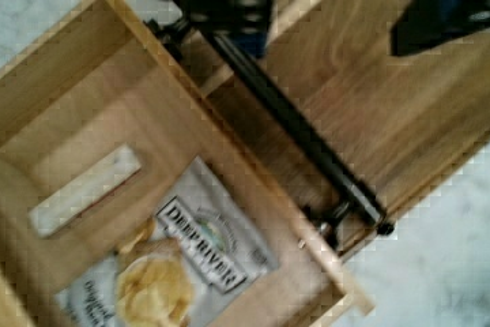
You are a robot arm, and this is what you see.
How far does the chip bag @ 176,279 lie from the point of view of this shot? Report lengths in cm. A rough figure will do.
It's roughly 38 centimetres from the lens.
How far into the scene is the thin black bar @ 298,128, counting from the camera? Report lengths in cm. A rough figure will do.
Estimated at 37 centimetres.
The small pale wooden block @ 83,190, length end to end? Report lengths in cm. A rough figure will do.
It comes to about 12 centimetres.
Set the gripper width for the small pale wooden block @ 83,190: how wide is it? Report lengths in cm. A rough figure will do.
Somewhere near 3 centimetres.
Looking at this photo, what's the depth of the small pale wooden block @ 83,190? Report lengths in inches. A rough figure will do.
Approximately 16 inches.
